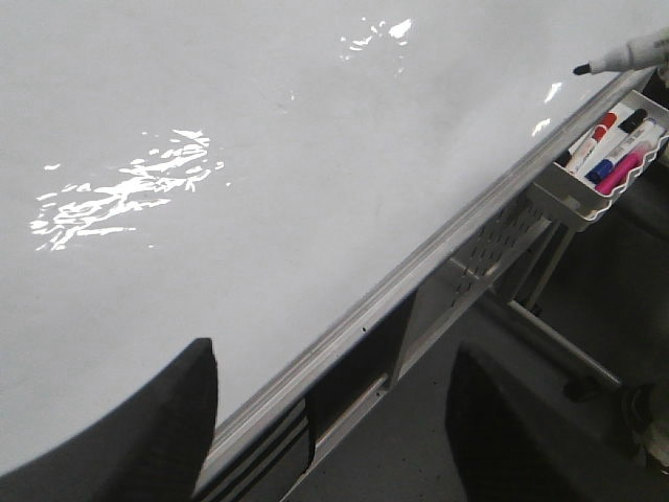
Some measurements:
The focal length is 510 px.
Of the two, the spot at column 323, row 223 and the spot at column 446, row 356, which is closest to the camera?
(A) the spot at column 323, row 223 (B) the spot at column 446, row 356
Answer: (A) the spot at column 323, row 223
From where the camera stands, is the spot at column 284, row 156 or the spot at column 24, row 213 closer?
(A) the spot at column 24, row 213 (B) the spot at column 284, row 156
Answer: (A) the spot at column 24, row 213
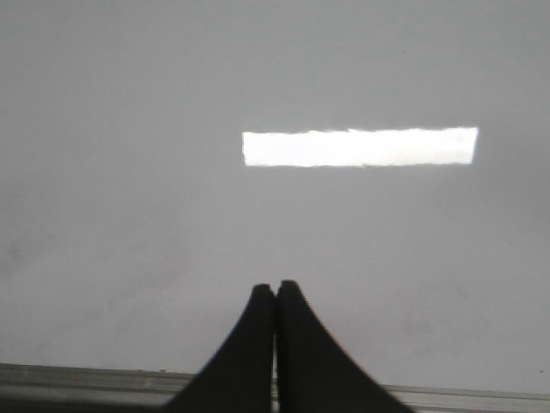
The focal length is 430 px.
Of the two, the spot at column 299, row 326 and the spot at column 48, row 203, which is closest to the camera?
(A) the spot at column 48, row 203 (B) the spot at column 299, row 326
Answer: (B) the spot at column 299, row 326
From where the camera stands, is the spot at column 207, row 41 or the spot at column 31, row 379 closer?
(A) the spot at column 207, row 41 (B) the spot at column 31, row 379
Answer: (B) the spot at column 31, row 379
